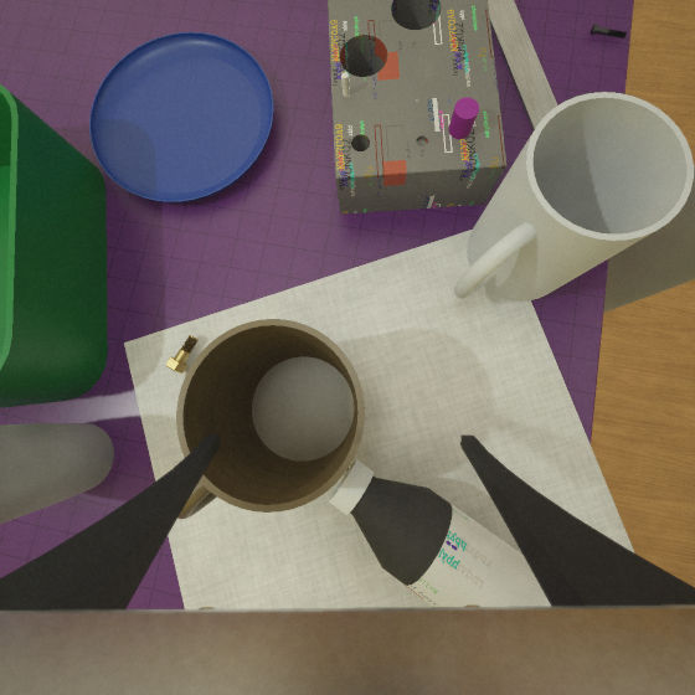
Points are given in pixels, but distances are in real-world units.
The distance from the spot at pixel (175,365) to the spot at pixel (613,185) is 11.7 inches.
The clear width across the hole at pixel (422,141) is 0.3 inches.
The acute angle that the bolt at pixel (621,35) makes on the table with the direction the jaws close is 16°.
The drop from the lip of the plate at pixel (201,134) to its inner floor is 0.4 inches.
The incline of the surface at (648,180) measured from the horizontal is 90°.
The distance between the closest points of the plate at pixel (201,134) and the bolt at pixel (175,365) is 4.0 inches.
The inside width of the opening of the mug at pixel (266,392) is 3.2 inches.
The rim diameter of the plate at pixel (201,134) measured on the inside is 5.7 inches.
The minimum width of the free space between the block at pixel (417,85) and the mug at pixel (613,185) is 0.3 inches.
